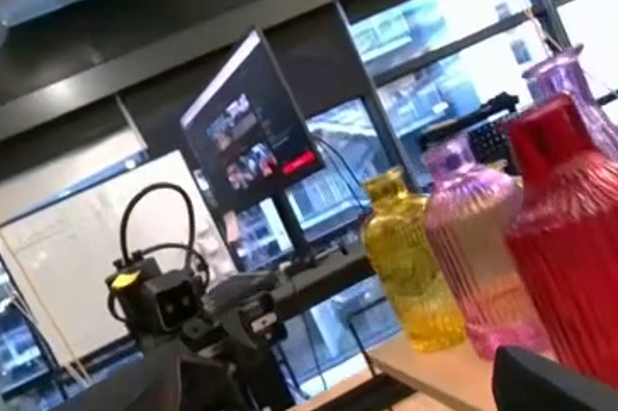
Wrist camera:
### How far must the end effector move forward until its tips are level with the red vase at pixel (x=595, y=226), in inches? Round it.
Still 4 inches.

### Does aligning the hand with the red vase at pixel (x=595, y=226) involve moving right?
yes

